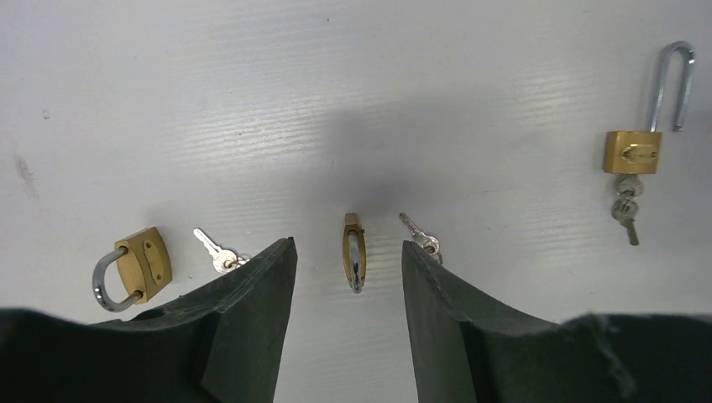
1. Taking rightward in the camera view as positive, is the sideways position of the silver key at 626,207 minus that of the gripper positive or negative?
positive
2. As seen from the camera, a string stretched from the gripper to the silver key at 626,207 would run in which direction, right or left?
right
